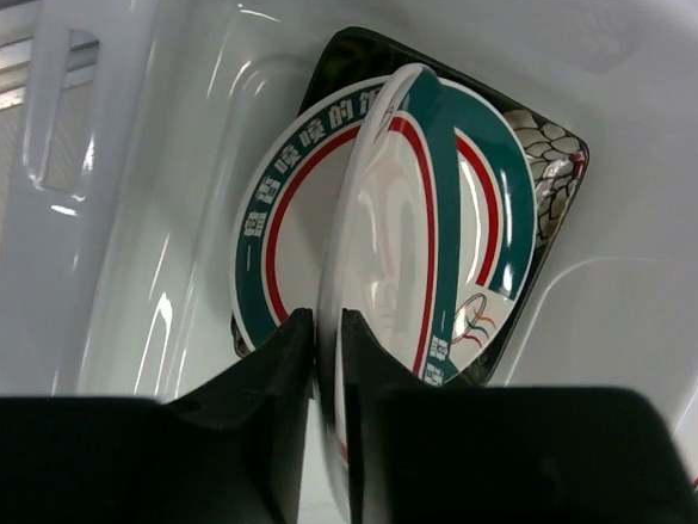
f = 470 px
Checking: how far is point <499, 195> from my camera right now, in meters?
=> approximately 0.263 m
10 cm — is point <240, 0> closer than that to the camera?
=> no
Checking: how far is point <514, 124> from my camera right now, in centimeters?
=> approximately 27.1 cm
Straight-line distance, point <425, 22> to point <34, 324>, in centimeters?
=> approximately 22.0 cm
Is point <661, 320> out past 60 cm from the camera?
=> no
